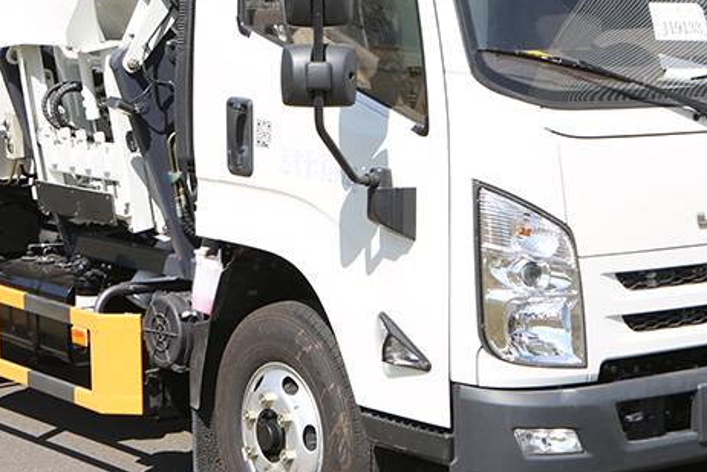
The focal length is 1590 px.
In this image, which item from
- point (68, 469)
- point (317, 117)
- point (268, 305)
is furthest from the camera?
point (68, 469)

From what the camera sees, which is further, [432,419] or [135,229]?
[135,229]

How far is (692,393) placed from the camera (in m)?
4.90

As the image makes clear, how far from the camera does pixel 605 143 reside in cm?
474

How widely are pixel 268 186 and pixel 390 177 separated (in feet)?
2.13

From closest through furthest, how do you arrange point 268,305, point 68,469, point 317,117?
point 317,117, point 268,305, point 68,469

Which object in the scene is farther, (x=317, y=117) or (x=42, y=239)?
(x=42, y=239)

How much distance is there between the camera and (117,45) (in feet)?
20.9

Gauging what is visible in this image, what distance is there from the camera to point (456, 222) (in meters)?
4.72

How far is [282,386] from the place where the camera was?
5450mm

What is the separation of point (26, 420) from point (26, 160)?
1.27 meters

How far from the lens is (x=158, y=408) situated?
6.13m

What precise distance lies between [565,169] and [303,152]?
3.17 feet

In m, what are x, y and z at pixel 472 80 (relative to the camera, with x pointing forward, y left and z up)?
(4.70, -0.35, 0.46)

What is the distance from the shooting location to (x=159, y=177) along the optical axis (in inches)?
248

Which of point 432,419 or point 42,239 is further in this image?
point 42,239

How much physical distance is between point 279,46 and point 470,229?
3.46 ft

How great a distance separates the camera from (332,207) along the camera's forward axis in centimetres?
514

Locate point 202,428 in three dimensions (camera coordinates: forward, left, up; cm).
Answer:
(582, 55, -70)

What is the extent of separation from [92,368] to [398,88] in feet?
6.35

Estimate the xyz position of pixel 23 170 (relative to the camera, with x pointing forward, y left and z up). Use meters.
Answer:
(7.15, 1.49, 0.29)

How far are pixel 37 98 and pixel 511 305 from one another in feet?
9.74

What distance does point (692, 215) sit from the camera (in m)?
4.88
